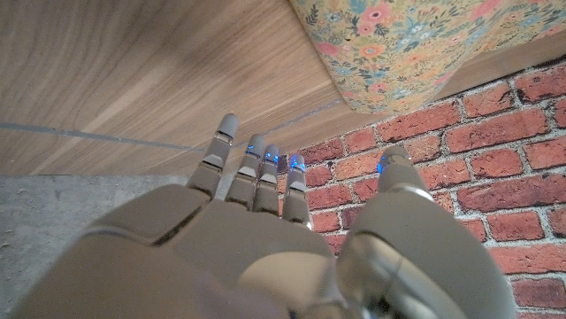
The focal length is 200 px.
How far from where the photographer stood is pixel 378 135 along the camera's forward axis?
57.1 centimetres

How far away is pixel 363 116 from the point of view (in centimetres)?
49.4

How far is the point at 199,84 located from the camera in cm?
23.4

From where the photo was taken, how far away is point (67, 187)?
41.2cm

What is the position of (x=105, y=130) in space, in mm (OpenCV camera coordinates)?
(-260, -47, 282)

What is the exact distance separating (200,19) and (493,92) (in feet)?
2.10

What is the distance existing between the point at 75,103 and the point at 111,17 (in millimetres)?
134

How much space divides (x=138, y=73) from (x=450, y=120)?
0.64 meters

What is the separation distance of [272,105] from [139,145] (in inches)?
9.96

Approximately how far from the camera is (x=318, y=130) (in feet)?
1.70

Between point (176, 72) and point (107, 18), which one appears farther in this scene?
point (176, 72)

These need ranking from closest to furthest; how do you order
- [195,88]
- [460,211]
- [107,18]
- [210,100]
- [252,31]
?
[107,18]
[252,31]
[195,88]
[210,100]
[460,211]

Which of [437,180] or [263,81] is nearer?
[263,81]

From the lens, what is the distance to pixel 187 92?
0.24 meters

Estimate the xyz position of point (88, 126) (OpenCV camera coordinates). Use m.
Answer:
(-0.264, -0.049, 0.262)

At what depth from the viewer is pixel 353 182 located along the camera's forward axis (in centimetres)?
60.1

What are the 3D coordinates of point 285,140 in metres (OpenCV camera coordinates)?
(-0.004, -0.065, 0.537)

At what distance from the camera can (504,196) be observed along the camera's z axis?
45.1 cm

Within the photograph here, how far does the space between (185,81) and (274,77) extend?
0.11 m

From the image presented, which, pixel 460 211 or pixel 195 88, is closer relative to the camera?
pixel 195 88

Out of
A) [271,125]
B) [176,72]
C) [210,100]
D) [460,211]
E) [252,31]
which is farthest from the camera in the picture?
[460,211]

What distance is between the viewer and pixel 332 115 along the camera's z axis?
433 millimetres

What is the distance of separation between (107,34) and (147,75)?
0.168 ft
